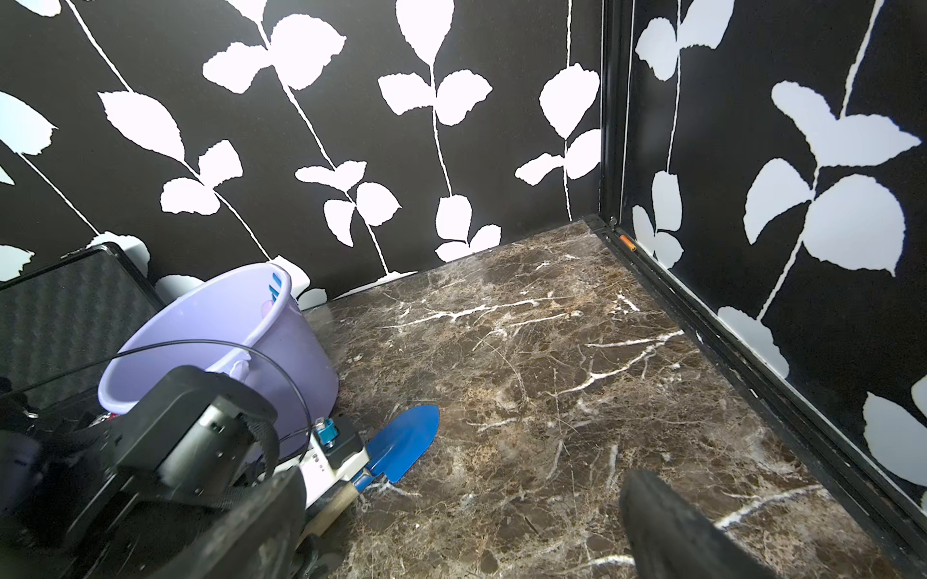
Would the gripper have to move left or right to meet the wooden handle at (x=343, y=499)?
left
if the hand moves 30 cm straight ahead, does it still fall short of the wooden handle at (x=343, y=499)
No.
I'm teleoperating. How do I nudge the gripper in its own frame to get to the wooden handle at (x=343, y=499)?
Left 11.2 cm, down 21.0 cm, forward 13.2 cm.
